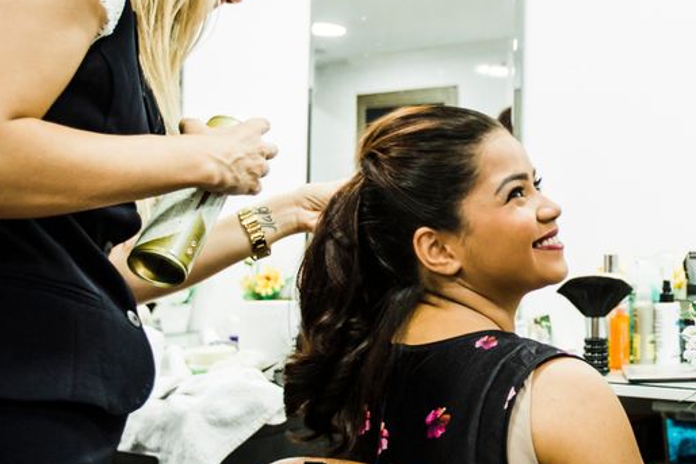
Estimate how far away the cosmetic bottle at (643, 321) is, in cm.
218.0
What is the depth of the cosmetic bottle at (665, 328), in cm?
214.1
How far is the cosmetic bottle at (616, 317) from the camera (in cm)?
217.6
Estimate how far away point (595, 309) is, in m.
2.059
